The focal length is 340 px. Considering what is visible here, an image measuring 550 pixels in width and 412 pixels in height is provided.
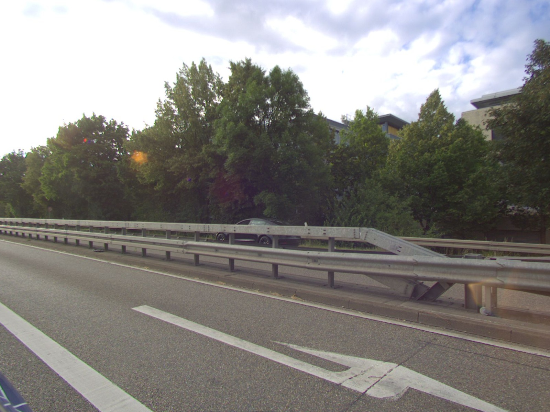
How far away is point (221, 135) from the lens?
20.9 metres

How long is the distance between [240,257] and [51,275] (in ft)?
15.3

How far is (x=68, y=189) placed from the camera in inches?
1725

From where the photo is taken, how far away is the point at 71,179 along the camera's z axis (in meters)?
38.9

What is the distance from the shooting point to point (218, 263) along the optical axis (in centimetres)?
1059

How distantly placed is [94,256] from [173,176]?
18.2m

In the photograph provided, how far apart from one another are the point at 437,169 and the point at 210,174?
49.5 ft

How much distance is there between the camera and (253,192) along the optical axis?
971 inches

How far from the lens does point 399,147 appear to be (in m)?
25.1

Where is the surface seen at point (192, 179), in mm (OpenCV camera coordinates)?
(-6015, -1903, 24685)

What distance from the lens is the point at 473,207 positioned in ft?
72.6

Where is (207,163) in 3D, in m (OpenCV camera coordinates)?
(-4.92, -3.02, 24.63)

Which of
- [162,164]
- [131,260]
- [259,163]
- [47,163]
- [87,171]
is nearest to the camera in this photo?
[131,260]

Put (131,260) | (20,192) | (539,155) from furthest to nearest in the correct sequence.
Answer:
(20,192), (539,155), (131,260)

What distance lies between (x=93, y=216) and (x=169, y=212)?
14.7m

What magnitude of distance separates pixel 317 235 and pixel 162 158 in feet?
74.6

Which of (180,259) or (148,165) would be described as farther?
(148,165)

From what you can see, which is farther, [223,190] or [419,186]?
[223,190]

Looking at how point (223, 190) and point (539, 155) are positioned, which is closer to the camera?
point (539, 155)

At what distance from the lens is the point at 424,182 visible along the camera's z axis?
75.6 feet

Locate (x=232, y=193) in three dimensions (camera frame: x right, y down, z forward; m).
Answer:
(-3.00, -0.88, 23.85)

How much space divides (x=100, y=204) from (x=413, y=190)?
1311 inches

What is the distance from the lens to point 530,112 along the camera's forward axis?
13.2m
